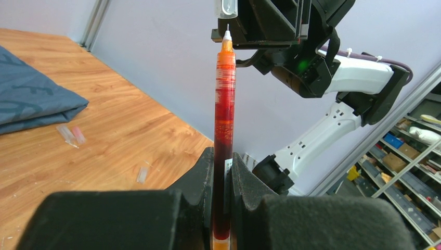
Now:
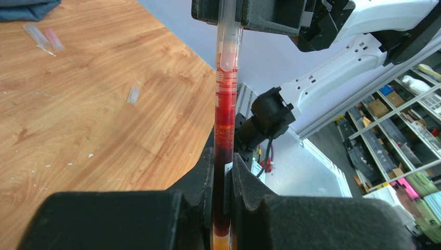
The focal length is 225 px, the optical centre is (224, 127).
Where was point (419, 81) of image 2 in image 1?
[427, 131]
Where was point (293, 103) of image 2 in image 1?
[289, 168]
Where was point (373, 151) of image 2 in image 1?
[403, 210]
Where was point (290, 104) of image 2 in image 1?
[286, 169]
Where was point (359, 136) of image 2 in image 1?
[382, 194]
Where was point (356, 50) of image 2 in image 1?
[334, 117]
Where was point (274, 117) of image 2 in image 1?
[274, 183]
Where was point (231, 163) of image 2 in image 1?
on the gripper
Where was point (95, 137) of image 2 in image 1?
hidden
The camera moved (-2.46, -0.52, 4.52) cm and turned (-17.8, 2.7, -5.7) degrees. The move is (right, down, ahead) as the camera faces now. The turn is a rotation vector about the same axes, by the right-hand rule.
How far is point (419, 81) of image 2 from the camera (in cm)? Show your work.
Same point in image 1: (427, 131)
Lens distortion: small
Corrected for the turn = (427, 131) rotated by (17.8, -2.7, 5.7) degrees = (416, 81)
Shift in x = 416 - 419 = -3 px, too small to triangulate
Estimated depth: about 407.3 cm
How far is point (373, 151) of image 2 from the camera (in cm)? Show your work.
Same point in image 1: (403, 210)
Lens distortion: small
Corrected for the turn = (403, 210) rotated by (17.8, -2.7, 5.7) degrees = (370, 150)
Shift in x = 370 - 373 = -3 px, too small to triangulate
Estimated depth: about 411.2 cm
